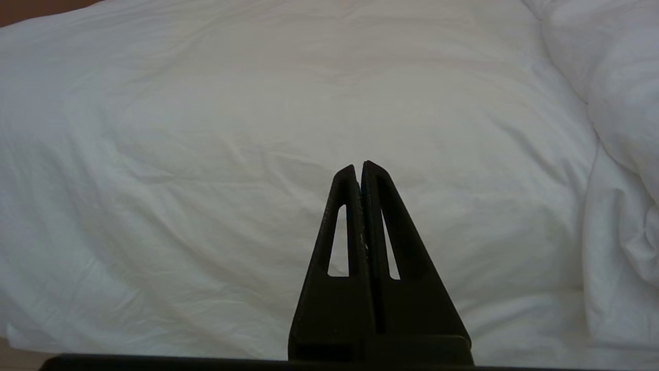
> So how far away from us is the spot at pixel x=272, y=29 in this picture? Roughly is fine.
68 centimetres.
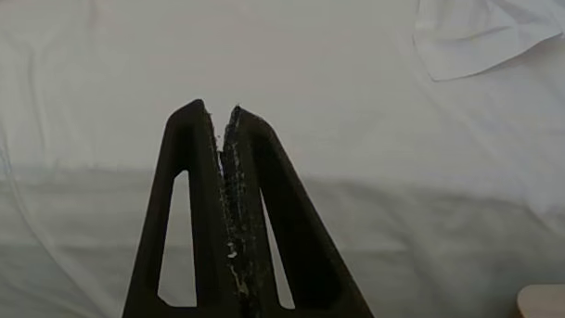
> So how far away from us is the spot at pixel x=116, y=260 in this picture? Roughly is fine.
42 centimetres.
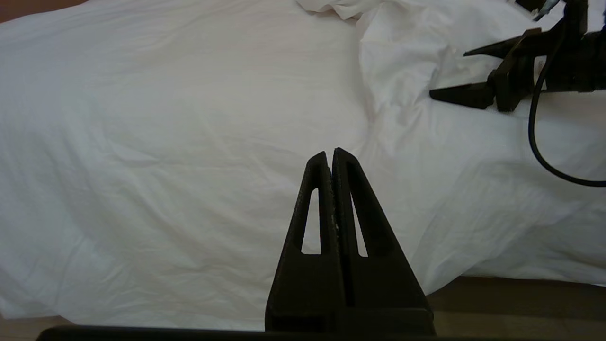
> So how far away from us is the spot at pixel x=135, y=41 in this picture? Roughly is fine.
59 centimetres.
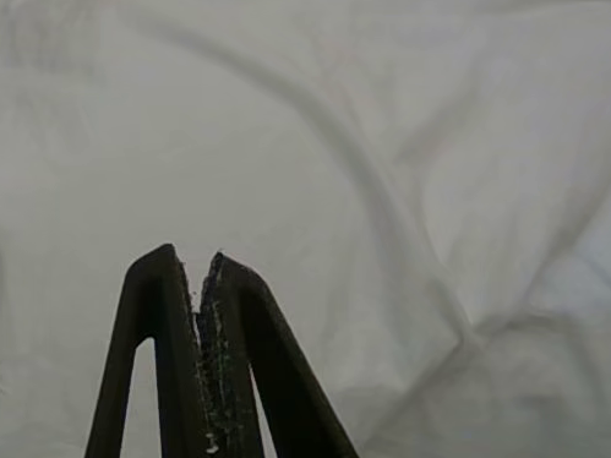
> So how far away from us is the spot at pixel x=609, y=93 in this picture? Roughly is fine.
50 centimetres.
